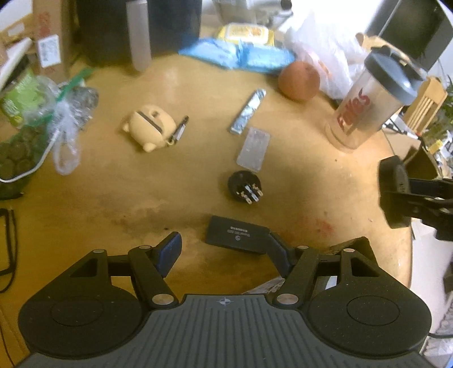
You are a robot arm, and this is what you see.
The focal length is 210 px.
**how far is it the flat black case at (236, 235) to the black round plug at (244, 188)
Report lengths in mm.**
56

**Please work out how wide the black round plug is. Report lengths in mm.**
40

**Determine whether the cream pig-shaped pouch or the silver stick packet is closer to the camera.**
cream pig-shaped pouch

